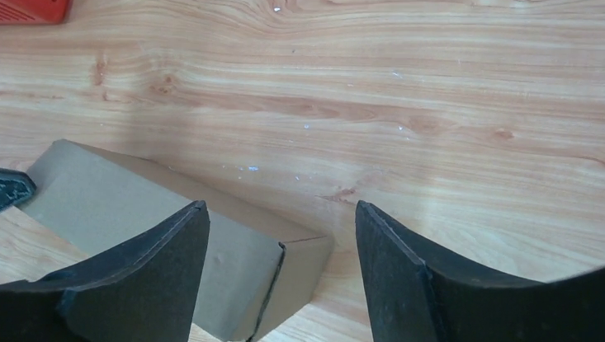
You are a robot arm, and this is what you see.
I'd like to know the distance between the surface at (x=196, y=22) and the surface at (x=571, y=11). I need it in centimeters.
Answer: I'd say 28.4 cm.
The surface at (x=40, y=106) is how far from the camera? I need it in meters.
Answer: 0.369 m from the camera.
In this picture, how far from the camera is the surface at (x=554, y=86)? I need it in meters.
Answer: 0.227 m.
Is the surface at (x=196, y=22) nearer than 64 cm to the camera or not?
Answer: Yep.
